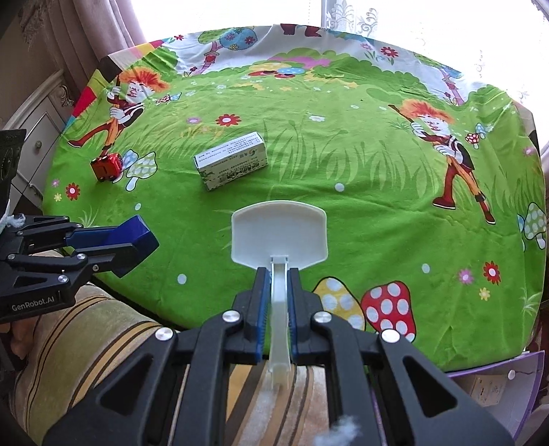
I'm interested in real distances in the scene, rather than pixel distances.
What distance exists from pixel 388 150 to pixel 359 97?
0.450 feet

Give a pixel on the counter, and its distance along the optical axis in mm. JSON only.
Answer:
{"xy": [347, 165], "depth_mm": 236}

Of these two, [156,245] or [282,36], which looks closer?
[156,245]

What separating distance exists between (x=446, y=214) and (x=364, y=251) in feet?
0.390

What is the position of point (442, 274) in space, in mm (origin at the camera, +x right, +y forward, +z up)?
(163, 166, -52)

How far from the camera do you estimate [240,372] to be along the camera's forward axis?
123 mm

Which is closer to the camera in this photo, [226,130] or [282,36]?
[226,130]

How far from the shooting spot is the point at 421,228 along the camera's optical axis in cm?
19.1

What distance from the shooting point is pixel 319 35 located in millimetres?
390

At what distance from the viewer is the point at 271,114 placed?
293mm

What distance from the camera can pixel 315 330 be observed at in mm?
71

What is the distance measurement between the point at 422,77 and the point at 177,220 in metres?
0.557

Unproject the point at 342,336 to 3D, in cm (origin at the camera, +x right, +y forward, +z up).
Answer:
(2.2, 6.3, -3.7)

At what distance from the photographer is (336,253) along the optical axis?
189 millimetres

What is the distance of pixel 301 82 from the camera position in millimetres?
343

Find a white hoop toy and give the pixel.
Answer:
(279, 240)

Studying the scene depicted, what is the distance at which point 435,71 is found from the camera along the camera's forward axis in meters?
0.330

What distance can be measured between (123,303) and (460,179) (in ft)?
1.446
